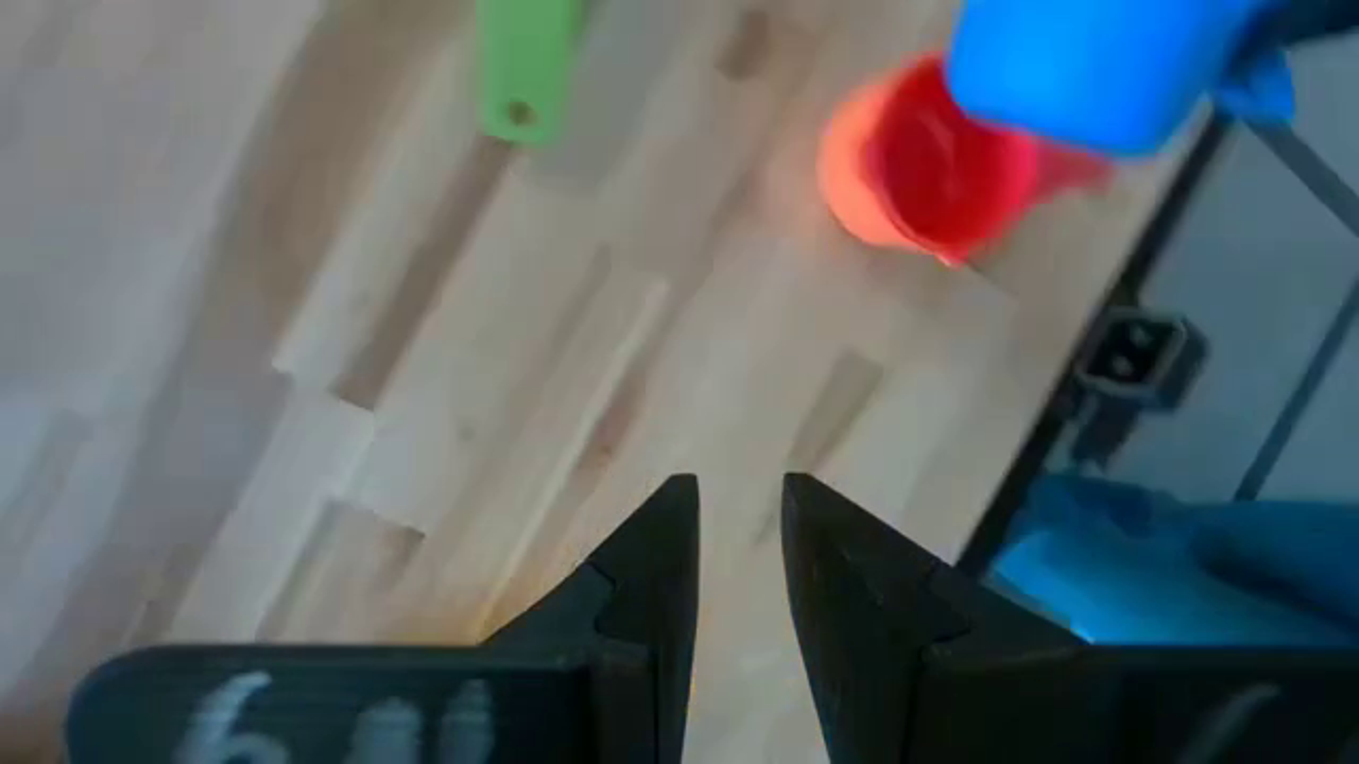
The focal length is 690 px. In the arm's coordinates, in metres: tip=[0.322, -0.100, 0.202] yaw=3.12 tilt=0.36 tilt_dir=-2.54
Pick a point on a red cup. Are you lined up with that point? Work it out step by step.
Red cup: pixel (931, 179)
Spot straight below the gripper: (570, 368)
Offset right in the picture ≈ 0.169 m
Offset up in the picture ≈ 0.087 m
Picture right, in the arm's axes = (cos(yaw), sin(yaw)) = (cos(3.12), sin(3.12)) = (-1.000, 0.022)
Picture up, in the arm's axes = (-sin(yaw), cos(yaw)) = (-0.022, -1.000)
Move = offset right × picture right + offset up × picture up = 0.169 × (-1.000, 0.022) + 0.087 × (-0.022, -1.000) = (-0.171, -0.083) m
Target = tip + move = (0.322, -0.100) + (-0.171, -0.083) = (0.151, -0.183) m
Distance to move = √((-0.171)² + (-0.083)²) = 0.190 m
Lined up (within 0.02 m)? 0.190 ≥ 0.02, so no
